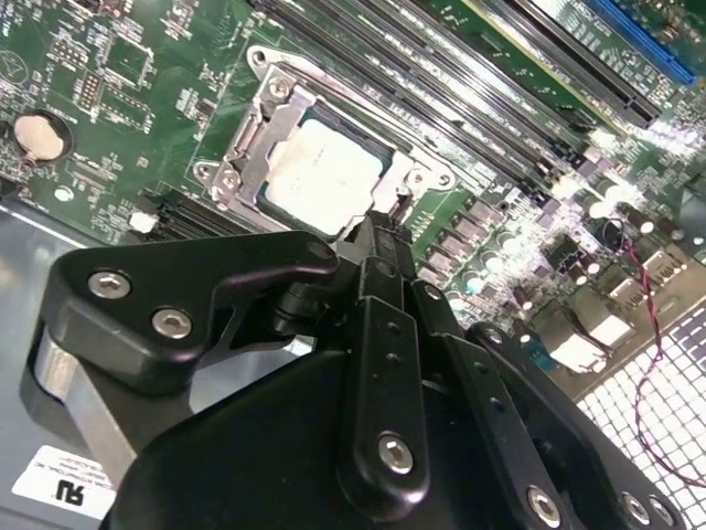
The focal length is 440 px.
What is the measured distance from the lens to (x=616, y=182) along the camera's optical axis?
19.9cm

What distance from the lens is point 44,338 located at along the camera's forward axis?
0.226 feet

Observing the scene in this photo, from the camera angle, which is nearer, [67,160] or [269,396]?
[269,396]

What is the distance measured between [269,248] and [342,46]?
0.109 metres

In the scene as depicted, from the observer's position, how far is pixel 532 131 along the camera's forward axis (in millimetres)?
186

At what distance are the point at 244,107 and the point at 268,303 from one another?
0.111m

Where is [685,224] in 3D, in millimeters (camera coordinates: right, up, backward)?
(158, 18, -204)

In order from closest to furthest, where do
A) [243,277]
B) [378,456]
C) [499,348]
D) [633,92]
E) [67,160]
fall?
[378,456]
[243,277]
[499,348]
[633,92]
[67,160]

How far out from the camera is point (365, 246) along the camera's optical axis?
0.141 meters

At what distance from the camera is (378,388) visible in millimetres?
73

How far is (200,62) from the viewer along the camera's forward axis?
176 millimetres

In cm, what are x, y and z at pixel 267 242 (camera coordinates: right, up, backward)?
(-2.0, 0.5, -10.3)

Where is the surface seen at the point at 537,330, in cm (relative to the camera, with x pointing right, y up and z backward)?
(9.9, -3.6, -23.1)

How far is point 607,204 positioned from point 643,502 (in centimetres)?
15.0

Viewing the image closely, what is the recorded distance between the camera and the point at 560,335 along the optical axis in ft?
0.708

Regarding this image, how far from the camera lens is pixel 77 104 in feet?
0.607

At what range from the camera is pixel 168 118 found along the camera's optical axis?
18.8cm

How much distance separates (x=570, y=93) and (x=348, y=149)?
0.281 feet

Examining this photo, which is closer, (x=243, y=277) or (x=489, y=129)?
(x=243, y=277)

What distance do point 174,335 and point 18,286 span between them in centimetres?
15.6

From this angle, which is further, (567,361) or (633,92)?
(567,361)

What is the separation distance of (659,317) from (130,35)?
0.852 feet

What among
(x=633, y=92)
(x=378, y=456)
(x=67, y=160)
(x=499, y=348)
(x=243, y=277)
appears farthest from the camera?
(x=67, y=160)
